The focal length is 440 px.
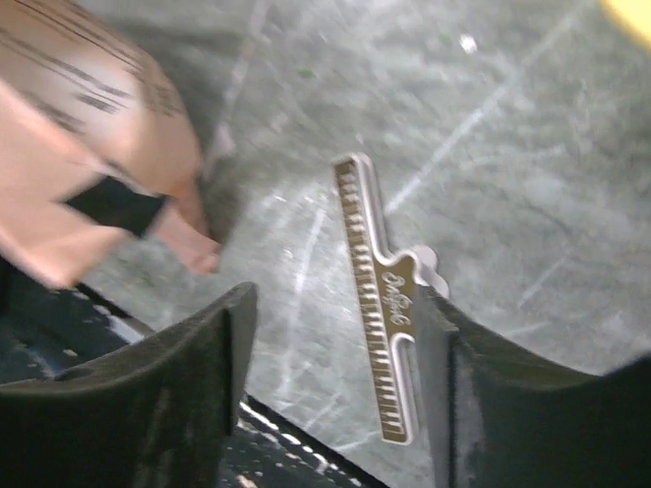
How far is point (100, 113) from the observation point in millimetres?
174

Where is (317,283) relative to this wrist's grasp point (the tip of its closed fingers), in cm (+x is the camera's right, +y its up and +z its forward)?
(-0.7, -0.4, 9.5)

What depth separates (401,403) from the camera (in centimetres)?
22.9

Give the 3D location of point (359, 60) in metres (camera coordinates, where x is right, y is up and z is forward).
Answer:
(0.018, 0.095, 0.228)

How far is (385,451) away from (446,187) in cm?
14.3

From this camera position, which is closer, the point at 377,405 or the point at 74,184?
the point at 74,184

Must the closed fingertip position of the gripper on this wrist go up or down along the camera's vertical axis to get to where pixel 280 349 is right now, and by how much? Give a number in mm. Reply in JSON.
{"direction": "down", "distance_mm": 43}

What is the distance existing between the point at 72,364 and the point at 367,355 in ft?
0.73

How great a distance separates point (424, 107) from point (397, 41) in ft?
0.12

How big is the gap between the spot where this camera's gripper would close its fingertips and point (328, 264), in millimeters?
92

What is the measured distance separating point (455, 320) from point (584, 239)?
12.0cm

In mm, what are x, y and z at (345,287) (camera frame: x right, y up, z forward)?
(11, -23, 238)

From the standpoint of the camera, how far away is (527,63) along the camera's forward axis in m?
0.20

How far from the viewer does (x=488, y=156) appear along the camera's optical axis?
0.672 ft

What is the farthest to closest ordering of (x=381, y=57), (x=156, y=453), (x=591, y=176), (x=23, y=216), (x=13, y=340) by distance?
(x=13, y=340)
(x=381, y=57)
(x=591, y=176)
(x=23, y=216)
(x=156, y=453)

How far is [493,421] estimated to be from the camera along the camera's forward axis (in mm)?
63

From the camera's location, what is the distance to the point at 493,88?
202 mm

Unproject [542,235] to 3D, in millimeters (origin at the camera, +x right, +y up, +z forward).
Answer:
(100, 4, 197)

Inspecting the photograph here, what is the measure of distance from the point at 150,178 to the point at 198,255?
0.09m

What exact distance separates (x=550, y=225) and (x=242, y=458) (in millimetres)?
220

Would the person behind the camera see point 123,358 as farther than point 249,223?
No

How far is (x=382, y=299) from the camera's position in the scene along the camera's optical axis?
229 mm

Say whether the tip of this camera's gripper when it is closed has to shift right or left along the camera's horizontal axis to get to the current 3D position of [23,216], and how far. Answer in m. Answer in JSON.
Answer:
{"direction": "left", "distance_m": 0.084}

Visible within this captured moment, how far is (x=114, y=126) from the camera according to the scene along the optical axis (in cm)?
17.4

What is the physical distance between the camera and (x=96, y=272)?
12.31 inches

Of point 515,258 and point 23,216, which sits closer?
point 23,216

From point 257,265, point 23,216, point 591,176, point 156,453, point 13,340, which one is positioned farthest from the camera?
point 13,340
